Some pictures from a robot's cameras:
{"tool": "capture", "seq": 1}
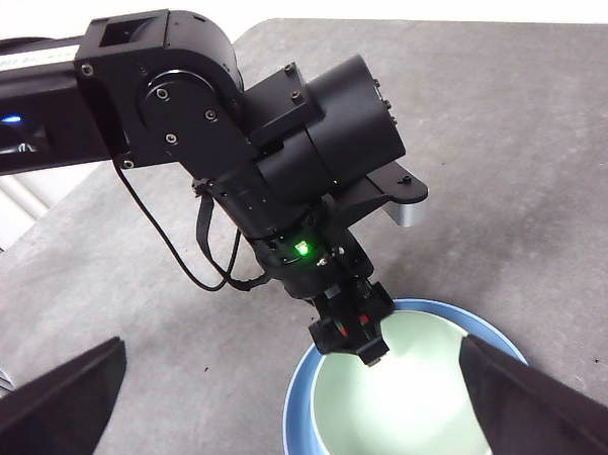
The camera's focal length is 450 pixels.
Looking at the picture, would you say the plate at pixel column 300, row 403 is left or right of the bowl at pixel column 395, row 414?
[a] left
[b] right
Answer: a
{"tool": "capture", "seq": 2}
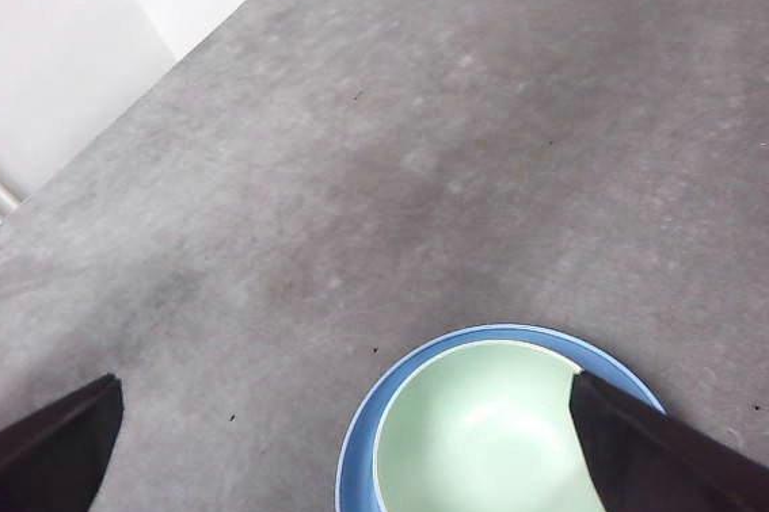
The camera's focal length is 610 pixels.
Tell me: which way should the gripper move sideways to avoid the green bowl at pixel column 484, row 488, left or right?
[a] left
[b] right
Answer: a
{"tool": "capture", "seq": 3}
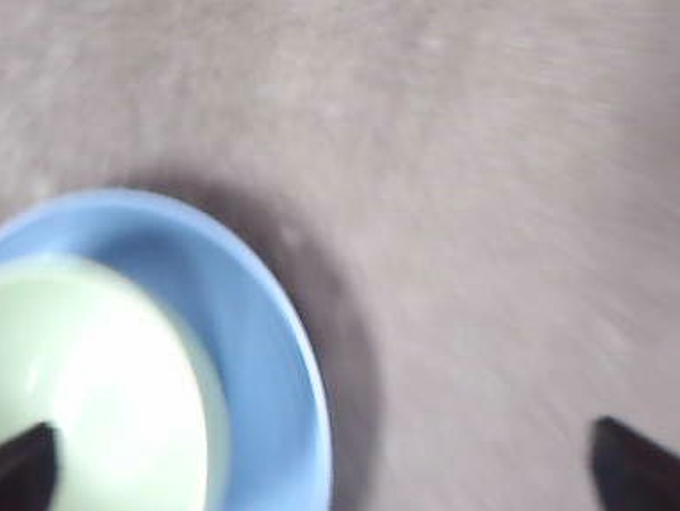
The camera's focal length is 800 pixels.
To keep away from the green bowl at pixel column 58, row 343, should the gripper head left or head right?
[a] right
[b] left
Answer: a
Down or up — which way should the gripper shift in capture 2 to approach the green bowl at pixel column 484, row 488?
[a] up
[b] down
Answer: b
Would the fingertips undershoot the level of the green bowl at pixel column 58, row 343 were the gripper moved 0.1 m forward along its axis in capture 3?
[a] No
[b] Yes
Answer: b
